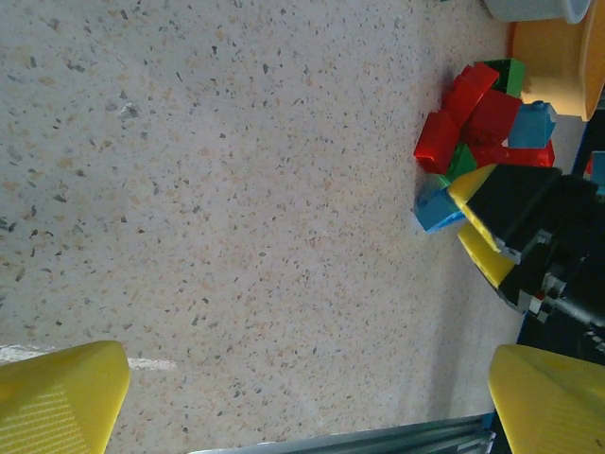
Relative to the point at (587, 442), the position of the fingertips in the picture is higher.
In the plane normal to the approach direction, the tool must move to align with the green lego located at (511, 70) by 17cm right and 5cm up.
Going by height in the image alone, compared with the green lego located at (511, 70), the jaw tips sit lower.
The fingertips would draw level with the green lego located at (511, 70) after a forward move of 28cm.
